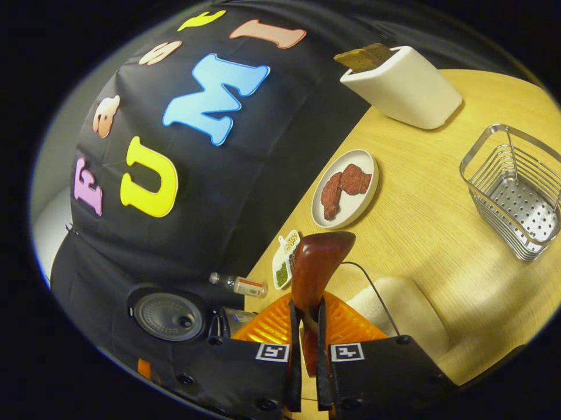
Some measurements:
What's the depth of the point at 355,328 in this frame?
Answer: roughly 3.1 in
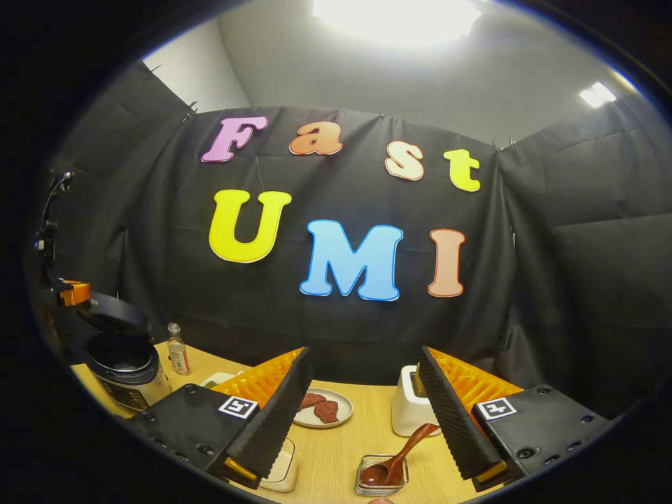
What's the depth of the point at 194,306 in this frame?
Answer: roughly 31.1 in
